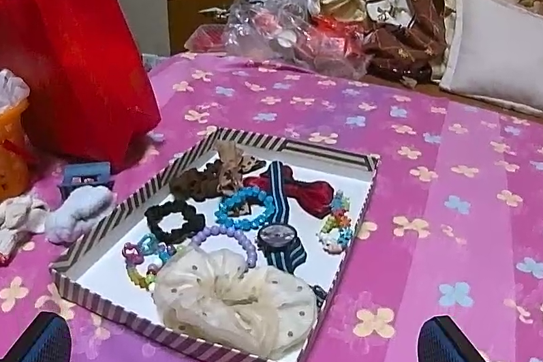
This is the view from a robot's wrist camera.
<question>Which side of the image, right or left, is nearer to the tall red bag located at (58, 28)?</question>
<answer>left</answer>
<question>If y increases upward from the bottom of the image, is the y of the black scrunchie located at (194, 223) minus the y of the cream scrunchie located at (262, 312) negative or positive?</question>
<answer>positive</answer>
